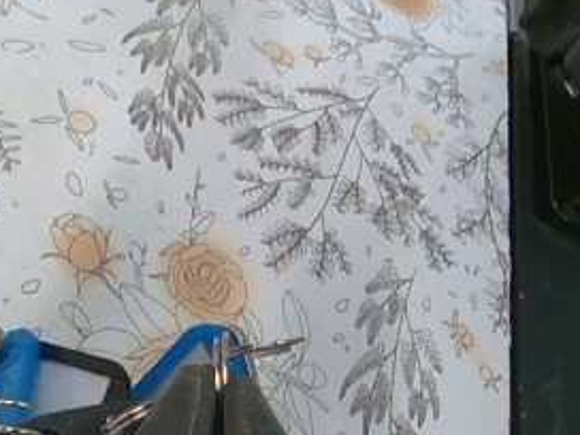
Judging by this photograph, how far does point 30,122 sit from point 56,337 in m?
0.073

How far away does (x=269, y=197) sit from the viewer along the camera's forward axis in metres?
0.285

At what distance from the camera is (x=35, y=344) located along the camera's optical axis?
0.668ft

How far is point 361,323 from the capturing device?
27.2cm

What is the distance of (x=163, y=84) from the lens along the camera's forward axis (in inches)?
11.45

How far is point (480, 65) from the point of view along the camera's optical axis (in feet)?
1.343

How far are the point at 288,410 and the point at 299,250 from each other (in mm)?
59

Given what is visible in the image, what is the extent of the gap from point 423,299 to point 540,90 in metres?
0.167

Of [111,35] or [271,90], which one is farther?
[271,90]

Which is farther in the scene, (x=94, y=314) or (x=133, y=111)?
(x=133, y=111)

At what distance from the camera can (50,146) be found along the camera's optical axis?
0.819ft

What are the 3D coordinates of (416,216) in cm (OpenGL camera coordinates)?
(4.7, 0.0, -31.8)

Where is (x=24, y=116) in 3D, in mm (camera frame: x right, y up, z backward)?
(-81, 31, -251)

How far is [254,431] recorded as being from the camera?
0.358ft

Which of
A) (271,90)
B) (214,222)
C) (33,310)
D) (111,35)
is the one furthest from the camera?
(271,90)

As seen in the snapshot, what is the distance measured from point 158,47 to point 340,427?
5.83 inches

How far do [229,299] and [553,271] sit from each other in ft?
0.511

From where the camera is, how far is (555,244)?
35.6 cm

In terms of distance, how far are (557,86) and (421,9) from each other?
77 mm

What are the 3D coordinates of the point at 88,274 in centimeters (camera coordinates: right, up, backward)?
(-5.6, -1.6, -23.0)

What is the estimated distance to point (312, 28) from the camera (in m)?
0.357

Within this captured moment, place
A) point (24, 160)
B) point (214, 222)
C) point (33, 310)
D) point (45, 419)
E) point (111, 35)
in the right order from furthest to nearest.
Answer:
point (111, 35) > point (214, 222) > point (24, 160) > point (33, 310) > point (45, 419)

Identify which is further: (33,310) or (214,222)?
(214,222)
